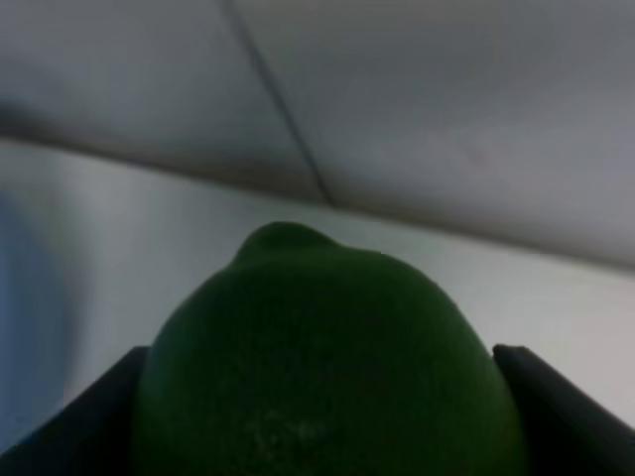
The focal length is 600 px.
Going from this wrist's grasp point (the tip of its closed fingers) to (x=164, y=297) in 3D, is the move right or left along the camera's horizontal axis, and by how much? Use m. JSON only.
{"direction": "left", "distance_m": 0.073}

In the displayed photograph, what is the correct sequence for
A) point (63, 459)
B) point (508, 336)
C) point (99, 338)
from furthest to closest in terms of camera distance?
point (99, 338)
point (508, 336)
point (63, 459)

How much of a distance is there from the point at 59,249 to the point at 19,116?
0.070 m

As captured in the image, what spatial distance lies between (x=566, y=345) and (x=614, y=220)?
51 millimetres

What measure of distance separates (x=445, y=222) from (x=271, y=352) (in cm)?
18.7

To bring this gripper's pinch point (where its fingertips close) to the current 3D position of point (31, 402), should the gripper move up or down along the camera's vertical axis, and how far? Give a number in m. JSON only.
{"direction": "down", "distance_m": 0.040}

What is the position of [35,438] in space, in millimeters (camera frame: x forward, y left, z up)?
(84, 39, -27)

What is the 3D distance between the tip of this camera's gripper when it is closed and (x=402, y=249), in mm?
140

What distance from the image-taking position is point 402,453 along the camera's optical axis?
78 millimetres

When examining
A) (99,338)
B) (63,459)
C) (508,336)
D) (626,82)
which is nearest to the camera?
(63,459)

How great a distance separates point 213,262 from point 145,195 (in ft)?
0.161

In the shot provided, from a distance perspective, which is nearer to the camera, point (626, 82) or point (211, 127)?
point (626, 82)

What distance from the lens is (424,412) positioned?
81mm

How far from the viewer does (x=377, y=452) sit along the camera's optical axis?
3.06 inches

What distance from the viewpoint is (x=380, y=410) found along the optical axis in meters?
0.080

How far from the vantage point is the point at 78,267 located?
11.09 inches

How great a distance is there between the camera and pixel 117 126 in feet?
0.909

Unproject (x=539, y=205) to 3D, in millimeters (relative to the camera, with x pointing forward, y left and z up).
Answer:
(226, -84, 14)

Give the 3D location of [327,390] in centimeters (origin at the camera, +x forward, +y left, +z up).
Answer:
(8.0, -0.2, -2.0)

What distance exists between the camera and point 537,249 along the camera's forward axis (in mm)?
246

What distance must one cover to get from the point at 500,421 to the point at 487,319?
0.511ft

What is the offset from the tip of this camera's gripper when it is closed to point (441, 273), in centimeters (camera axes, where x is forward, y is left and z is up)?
(12.9, -4.8, 1.8)

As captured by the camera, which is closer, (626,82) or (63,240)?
(626,82)

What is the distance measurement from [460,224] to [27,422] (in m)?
0.206

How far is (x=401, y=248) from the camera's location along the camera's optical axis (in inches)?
10.00

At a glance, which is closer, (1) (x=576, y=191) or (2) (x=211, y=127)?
(1) (x=576, y=191)

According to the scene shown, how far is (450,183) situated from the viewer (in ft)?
0.750
